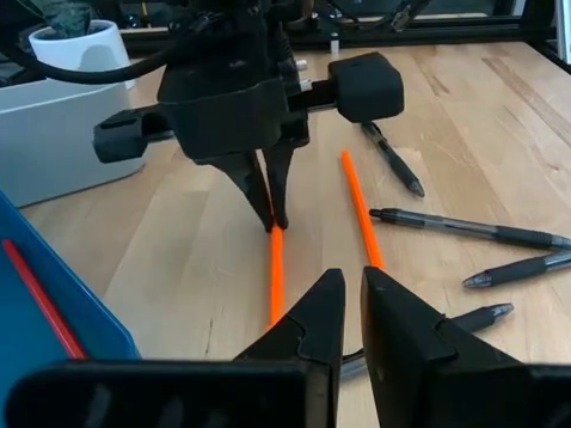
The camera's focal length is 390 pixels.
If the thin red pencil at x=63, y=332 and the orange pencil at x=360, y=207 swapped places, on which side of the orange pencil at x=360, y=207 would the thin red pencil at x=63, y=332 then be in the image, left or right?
right
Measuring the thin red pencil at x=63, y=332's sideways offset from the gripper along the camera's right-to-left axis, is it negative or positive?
positive
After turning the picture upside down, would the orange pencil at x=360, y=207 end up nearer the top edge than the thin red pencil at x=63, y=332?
no
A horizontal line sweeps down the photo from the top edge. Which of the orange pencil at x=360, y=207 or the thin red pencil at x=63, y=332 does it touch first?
the orange pencil
